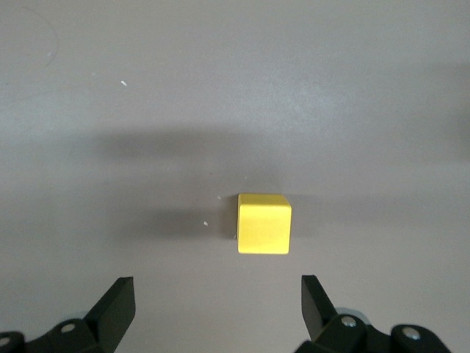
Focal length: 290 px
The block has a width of 2.0 inches.
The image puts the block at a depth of 10.6 inches.
